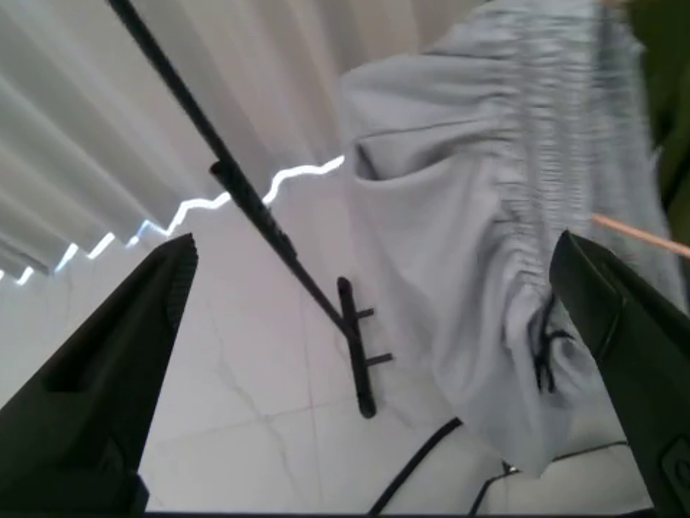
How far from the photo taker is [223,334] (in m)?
1.444

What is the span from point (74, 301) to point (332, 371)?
41.58 inches

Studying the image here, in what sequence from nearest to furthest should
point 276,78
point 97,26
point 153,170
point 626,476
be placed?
1. point 626,476
2. point 97,26
3. point 276,78
4. point 153,170

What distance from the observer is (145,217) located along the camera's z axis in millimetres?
1714

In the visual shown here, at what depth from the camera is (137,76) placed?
4.133 ft

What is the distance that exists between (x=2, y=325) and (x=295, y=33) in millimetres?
1520

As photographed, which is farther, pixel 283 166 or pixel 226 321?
pixel 283 166

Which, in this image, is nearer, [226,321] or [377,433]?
[377,433]

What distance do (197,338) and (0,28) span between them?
0.954 metres

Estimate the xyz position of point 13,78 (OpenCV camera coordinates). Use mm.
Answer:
(-855, -467, 1179)

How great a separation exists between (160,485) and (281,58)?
48.20 inches

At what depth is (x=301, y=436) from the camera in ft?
3.978

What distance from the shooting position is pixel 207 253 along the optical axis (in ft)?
5.306

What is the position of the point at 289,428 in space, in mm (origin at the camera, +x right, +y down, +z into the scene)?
(-146, 448, 1233)

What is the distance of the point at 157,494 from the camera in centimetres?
122.5

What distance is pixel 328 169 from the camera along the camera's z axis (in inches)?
65.55

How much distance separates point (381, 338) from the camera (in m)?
1.288

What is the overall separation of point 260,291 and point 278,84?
63.6 centimetres

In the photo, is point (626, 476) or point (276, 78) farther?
point (276, 78)

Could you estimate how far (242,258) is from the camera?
1.576 metres

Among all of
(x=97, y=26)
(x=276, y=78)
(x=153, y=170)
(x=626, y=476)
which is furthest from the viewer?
(x=153, y=170)

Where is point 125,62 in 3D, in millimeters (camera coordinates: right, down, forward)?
(-578, -519, 1217)

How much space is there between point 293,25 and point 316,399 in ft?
3.289
